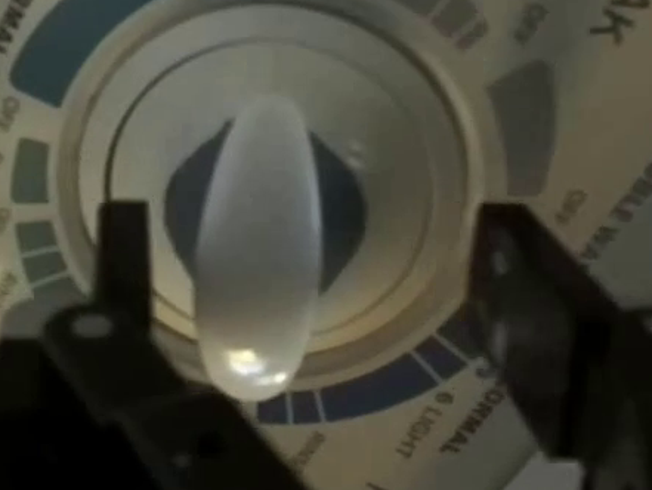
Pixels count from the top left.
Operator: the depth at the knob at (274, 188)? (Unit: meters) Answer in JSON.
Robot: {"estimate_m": 0.164}
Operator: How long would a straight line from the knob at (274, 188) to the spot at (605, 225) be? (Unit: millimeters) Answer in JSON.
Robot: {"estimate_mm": 56}
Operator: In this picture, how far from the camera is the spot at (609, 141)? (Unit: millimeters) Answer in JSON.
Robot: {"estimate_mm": 178}
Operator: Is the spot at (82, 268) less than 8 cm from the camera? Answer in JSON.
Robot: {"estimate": false}
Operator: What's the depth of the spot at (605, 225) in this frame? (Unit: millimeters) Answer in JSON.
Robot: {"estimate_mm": 185}
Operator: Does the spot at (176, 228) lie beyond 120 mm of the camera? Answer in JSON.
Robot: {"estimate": true}
